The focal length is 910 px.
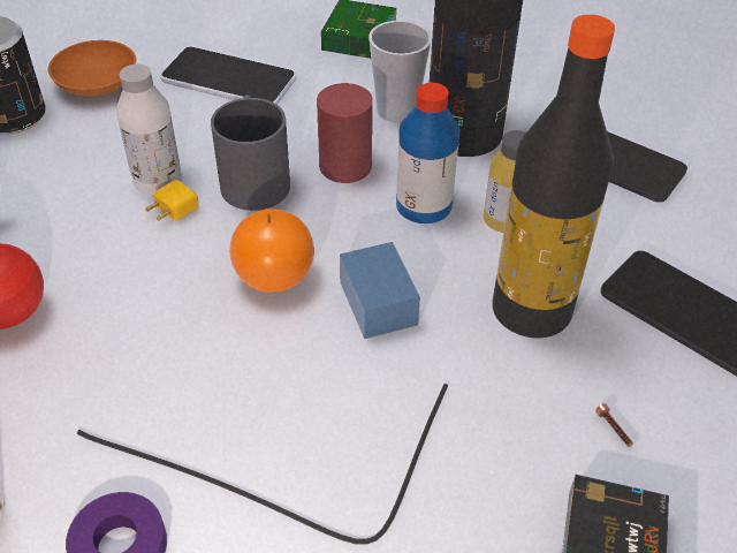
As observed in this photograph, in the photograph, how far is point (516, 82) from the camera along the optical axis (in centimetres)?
110.3

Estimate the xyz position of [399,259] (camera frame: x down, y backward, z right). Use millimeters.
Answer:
(-16, -842, 28)

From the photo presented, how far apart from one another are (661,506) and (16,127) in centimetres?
77.9

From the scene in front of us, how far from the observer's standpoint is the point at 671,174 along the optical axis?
0.976m

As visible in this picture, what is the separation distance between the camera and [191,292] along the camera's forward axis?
0.865m

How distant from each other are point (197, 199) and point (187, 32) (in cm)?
33.9

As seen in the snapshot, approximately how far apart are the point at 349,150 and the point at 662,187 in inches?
13.18

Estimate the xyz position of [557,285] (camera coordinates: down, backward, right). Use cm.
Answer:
(0.7, -77.9, 16.3)

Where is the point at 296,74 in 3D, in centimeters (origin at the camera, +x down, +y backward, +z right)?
(-24.7, -110.9, -8.8)

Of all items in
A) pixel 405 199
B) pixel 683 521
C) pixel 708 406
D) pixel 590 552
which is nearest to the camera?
pixel 590 552

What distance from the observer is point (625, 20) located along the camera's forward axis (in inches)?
47.28

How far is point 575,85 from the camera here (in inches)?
25.88

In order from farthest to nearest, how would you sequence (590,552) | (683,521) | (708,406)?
(708,406)
(683,521)
(590,552)

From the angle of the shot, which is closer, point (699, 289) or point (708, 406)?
point (708, 406)

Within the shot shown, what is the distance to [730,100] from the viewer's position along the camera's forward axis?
42.59 inches

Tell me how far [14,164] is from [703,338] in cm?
73.2

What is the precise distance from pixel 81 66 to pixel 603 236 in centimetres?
65.4

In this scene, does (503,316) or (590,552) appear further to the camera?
(503,316)

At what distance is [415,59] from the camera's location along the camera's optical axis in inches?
38.48

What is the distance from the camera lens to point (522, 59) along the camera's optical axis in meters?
1.136

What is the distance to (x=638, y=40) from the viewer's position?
1168mm

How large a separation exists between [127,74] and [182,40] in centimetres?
30.0

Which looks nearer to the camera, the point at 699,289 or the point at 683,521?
the point at 683,521
